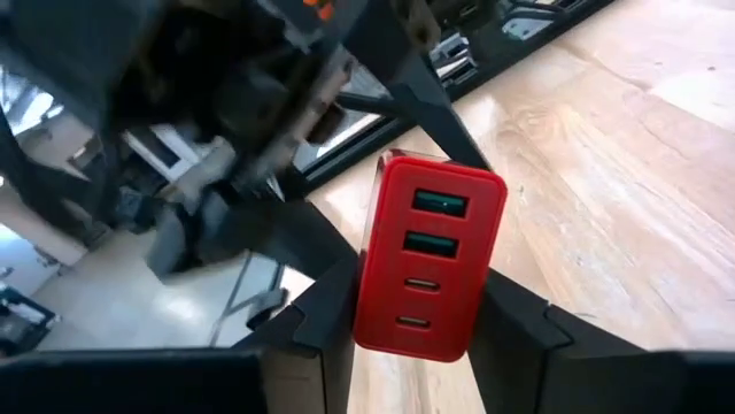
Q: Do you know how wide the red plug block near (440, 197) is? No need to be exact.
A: 3 centimeters
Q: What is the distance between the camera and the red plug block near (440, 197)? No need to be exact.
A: 8 centimeters
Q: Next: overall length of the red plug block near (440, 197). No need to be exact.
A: 5 centimeters
